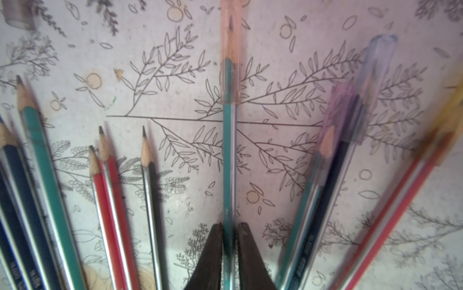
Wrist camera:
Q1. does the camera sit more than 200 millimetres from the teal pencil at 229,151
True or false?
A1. false

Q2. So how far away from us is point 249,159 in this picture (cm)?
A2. 9

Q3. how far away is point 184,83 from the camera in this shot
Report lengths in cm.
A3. 9

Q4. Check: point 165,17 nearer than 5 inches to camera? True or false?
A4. true

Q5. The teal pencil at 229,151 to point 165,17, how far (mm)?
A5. 72

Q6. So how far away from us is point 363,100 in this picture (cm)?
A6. 8

